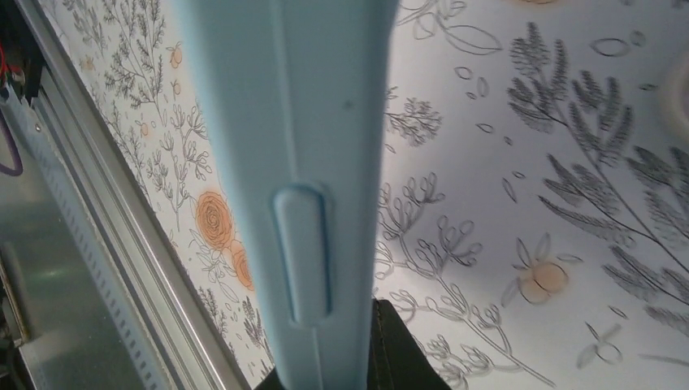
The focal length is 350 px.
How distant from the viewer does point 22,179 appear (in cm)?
43.8

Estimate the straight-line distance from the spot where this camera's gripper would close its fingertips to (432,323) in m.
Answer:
0.07

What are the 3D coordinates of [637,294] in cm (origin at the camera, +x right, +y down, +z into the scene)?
(9.1, 3.0, 10.8)

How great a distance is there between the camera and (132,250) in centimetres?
30.0

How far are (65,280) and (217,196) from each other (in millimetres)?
329

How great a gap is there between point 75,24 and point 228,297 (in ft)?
0.88

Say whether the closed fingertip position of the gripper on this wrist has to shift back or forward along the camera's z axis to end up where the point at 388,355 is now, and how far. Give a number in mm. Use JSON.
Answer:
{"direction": "back", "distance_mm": 31}

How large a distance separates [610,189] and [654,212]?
1.2 cm

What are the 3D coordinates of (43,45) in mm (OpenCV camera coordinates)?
(-290, -146, 332)

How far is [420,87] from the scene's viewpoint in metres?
0.14

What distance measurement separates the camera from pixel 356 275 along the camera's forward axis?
6.1cm

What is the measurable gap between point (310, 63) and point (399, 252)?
12.0cm

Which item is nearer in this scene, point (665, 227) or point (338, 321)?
point (338, 321)

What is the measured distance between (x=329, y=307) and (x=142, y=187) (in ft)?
0.88

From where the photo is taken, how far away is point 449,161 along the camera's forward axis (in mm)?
134

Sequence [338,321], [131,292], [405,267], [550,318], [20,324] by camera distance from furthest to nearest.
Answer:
[20,324] > [131,292] > [405,267] > [550,318] > [338,321]

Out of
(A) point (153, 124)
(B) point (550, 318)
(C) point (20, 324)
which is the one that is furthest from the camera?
(C) point (20, 324)

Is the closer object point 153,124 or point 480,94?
point 480,94

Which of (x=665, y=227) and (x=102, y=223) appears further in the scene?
(x=102, y=223)

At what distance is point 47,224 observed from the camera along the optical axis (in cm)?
41.4

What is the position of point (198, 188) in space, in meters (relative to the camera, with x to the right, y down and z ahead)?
(-0.098, -0.007, 0.232)

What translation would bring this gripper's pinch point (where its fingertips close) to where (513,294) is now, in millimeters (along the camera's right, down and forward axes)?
(60, 2, 34)

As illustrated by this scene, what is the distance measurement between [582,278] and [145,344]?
344 millimetres

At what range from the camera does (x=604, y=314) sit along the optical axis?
11.3 cm

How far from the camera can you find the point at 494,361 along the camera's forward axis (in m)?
0.14

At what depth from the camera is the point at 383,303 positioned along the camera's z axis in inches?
3.52

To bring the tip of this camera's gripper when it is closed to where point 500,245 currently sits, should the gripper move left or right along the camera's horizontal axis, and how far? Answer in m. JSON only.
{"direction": "right", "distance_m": 0.055}
